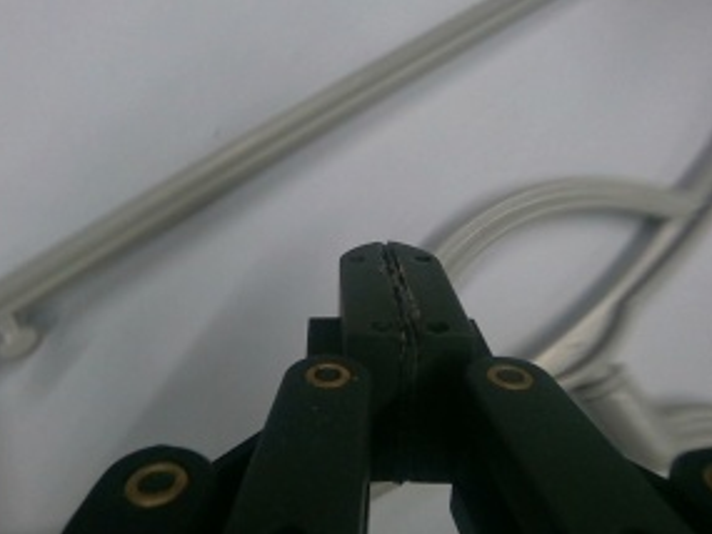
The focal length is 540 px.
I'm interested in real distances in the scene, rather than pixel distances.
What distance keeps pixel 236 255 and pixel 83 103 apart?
0.073 m

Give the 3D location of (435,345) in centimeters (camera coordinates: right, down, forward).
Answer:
(1.2, 1.2, 8.1)

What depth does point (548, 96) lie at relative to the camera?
185mm

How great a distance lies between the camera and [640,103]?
18.7 cm

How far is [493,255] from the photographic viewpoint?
0.548 ft

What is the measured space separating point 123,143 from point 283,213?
5.6 centimetres

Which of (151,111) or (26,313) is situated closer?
(26,313)

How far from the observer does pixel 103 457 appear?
0.468ft

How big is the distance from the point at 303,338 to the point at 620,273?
0.098 metres

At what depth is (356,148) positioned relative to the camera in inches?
6.84

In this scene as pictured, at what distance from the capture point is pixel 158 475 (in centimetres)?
5.8

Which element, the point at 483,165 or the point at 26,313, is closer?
the point at 26,313

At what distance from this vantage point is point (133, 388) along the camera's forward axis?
148 mm

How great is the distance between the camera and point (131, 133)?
0.169 metres

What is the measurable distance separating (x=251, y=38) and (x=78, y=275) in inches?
3.79

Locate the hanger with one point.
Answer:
(583, 190)

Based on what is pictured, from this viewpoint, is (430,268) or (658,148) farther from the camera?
(658,148)

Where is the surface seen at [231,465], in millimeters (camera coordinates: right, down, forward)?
(-15, 24, 64)
